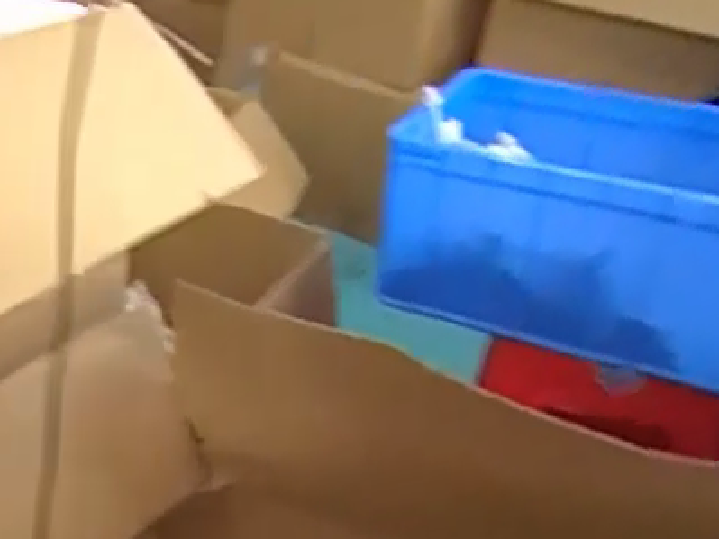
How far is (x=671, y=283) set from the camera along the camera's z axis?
48.11 inches

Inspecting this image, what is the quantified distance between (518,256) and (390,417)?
0.967 ft

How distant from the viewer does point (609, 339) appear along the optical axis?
1283mm

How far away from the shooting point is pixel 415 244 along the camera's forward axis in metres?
1.32

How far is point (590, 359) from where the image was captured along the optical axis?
1.31 metres

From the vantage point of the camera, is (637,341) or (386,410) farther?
(637,341)

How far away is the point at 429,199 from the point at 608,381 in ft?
1.03

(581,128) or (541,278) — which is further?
(581,128)

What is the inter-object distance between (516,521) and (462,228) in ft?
1.17

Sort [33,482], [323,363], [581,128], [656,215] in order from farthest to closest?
1. [581,128]
2. [656,215]
3. [323,363]
4. [33,482]

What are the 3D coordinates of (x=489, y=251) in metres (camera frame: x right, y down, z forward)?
(0.155, -0.022, 1.276)

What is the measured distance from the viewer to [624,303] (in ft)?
4.12

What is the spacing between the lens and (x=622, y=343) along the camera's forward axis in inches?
50.44

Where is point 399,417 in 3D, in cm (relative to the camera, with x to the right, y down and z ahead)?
(4.0, 15.4, 108.2)

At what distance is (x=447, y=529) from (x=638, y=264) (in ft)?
1.22

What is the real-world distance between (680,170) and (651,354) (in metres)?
0.35

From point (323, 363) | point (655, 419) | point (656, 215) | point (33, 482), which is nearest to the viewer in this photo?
point (33, 482)

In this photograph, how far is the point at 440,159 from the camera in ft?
4.13

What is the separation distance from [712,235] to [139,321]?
0.63 m

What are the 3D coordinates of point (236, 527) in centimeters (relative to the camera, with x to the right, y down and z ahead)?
(-14.8, 31.1, 122.2)

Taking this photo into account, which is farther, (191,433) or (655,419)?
(655,419)

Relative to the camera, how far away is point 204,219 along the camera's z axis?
1.59 metres

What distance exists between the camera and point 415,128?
137.9 cm
